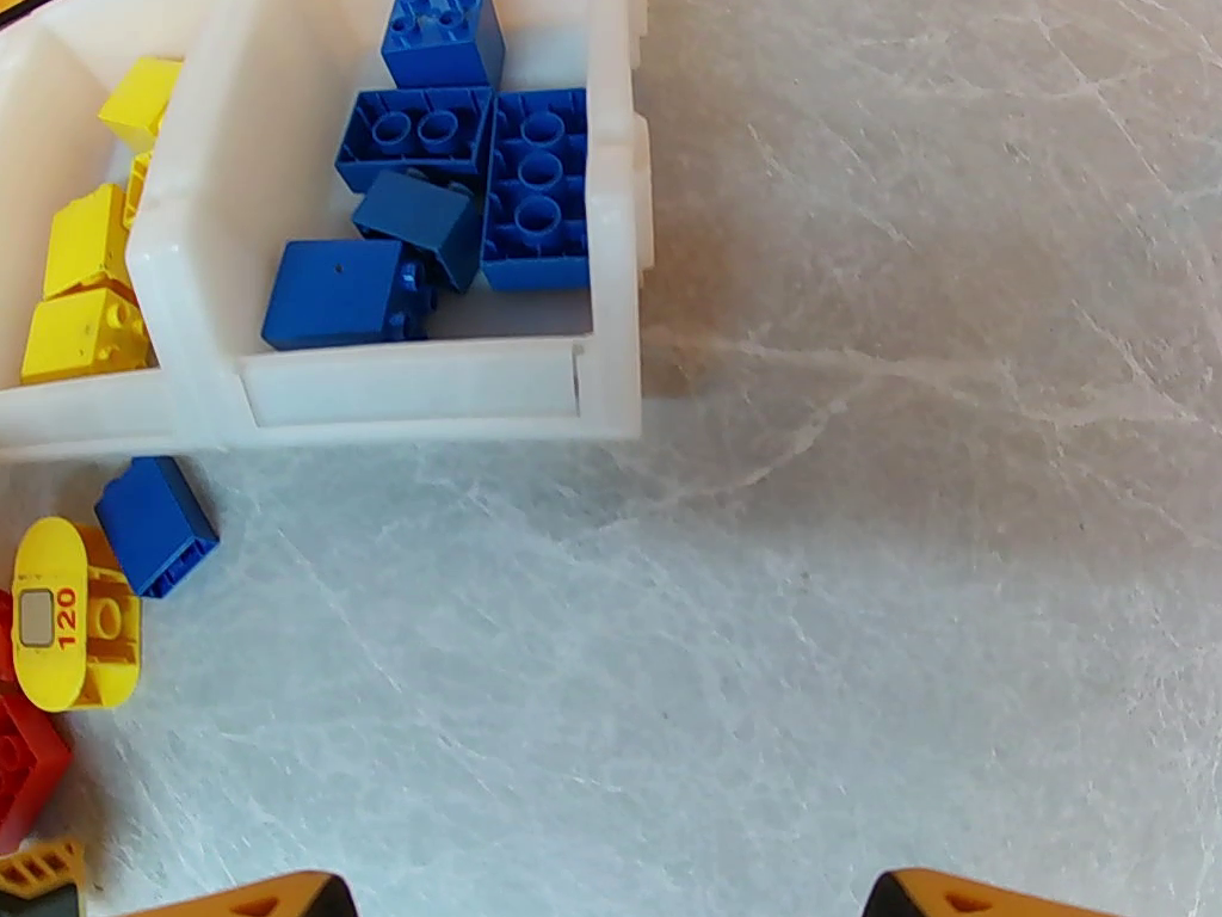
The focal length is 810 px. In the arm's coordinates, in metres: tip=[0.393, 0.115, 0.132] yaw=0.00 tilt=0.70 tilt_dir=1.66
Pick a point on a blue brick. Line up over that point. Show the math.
Blue brick: at (156, 524)
Where the gripper would land: (632, 774)
Error right in the picture ≈ -0.148 m
Error up in the picture ≈ 0.070 m
Picture right, in the arm's axes = (cos(yaw), sin(yaw)) = (cos(0.00), sin(0.00)) = (1.000, 0.000)
Picture up, in the arm's axes = (-sin(yaw), cos(yaw)) = (0.000, 1.000)
Move = error right × picture right + error up × picture up = -0.148 × (1.000, 0.000) + 0.070 × (0.000, 1.000) = (-0.148, 0.070) m
Target = tip + move = (0.393, 0.115) + (-0.148, 0.070) = (0.245, 0.185) m
Distance to move = √((-0.148)² + 0.070²) = 0.164 m
Lined up to begin with (within 0.02 m)? 0.164 ≥ 0.02, so no
